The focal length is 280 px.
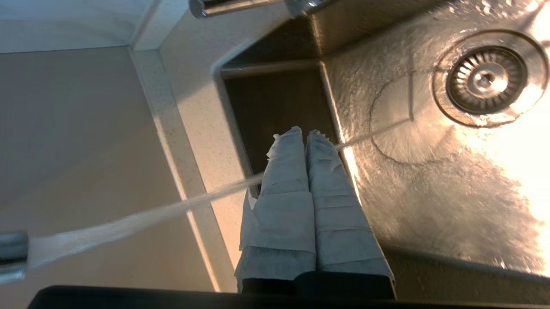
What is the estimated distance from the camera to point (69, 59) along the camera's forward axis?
0.447 m

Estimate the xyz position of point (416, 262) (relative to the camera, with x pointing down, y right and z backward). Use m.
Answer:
(0.185, 0.244, -0.475)

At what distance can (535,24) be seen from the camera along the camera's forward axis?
0.994 feet

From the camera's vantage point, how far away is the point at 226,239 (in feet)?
1.763

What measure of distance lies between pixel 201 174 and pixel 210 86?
183 millimetres

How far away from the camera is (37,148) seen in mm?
415

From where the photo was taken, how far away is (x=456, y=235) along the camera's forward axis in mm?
439

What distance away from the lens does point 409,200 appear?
481mm

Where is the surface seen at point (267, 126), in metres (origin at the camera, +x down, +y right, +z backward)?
(-0.049, -0.015, -0.457)

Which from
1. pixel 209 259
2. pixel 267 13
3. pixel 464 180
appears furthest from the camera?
pixel 209 259

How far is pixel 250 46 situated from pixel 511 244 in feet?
1.490

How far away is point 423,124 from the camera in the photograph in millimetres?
423

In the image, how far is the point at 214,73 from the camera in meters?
0.395

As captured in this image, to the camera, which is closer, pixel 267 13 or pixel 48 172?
pixel 267 13

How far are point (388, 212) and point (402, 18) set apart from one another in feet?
1.087

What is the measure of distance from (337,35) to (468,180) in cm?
28.8

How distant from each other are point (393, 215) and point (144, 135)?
0.487m

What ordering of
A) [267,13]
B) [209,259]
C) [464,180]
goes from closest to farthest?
[267,13], [464,180], [209,259]

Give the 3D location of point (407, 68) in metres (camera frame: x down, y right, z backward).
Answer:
(-0.132, 0.198, -0.413)

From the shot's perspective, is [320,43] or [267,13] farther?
[320,43]

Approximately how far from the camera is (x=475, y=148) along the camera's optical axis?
38.4cm

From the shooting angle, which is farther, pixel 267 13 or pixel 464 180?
pixel 464 180

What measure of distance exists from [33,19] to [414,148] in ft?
1.836
